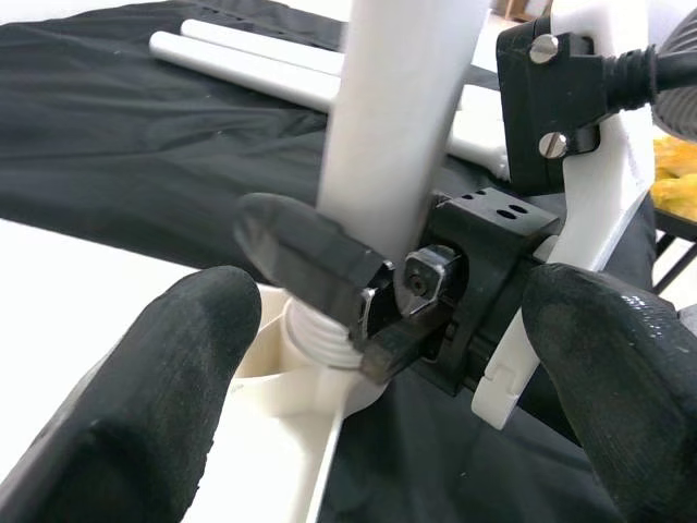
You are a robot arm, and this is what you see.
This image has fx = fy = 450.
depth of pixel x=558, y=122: 10.3 cm
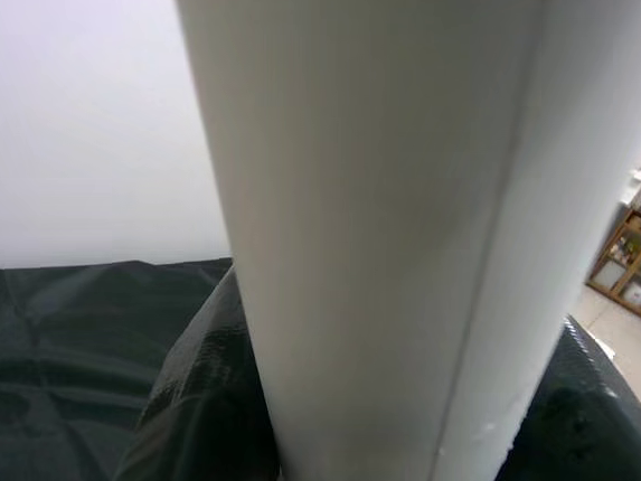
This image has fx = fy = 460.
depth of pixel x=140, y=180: 51.6 cm
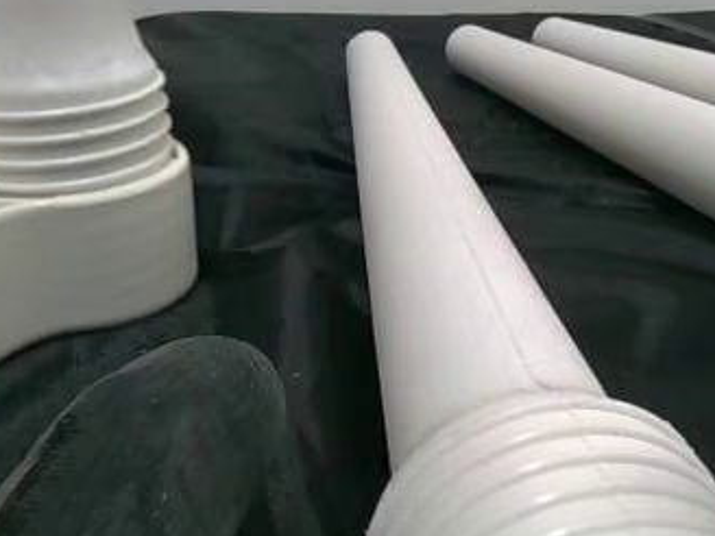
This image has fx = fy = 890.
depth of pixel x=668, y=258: 24.9 cm
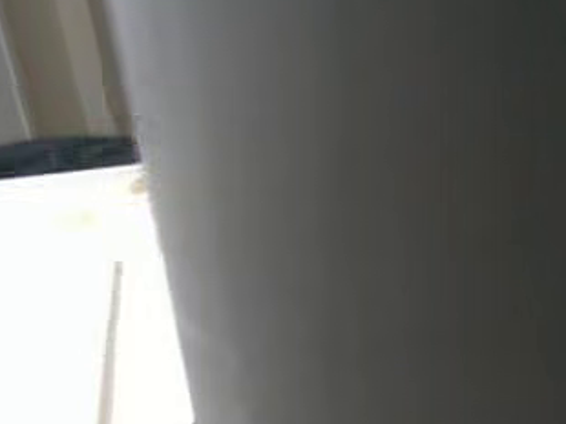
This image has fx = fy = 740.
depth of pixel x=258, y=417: 6.1 cm
